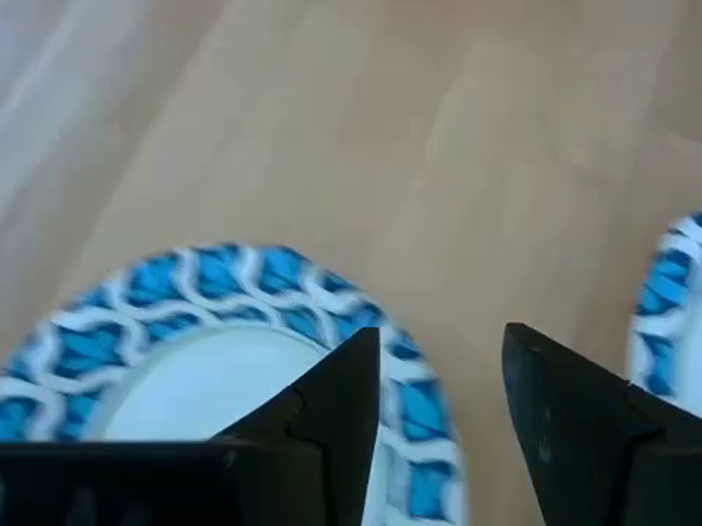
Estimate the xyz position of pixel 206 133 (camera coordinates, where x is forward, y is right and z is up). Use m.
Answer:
(0.251, -0.073, 0.067)

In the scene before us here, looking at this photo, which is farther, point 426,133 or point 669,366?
point 426,133

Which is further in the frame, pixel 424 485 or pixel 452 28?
pixel 452 28

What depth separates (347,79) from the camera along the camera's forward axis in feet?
0.813

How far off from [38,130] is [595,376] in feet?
0.966

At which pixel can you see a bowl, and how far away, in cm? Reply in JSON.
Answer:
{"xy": [211, 345], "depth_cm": 20.2}

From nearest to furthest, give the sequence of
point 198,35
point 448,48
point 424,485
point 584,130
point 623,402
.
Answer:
point 623,402
point 424,485
point 584,130
point 448,48
point 198,35

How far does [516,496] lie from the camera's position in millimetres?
187

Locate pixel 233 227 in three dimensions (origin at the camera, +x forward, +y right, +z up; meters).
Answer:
(0.235, -0.056, 0.017)

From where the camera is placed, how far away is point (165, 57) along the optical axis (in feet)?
0.876

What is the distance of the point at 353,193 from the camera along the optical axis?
0.757ft

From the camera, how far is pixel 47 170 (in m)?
0.258

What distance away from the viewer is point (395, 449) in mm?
154

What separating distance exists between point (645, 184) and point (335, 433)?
8.35 inches

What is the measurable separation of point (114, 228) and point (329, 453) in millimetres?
218

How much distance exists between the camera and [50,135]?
10.36 inches

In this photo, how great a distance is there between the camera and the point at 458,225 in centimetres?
21.9

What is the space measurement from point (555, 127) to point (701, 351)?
0.120 m
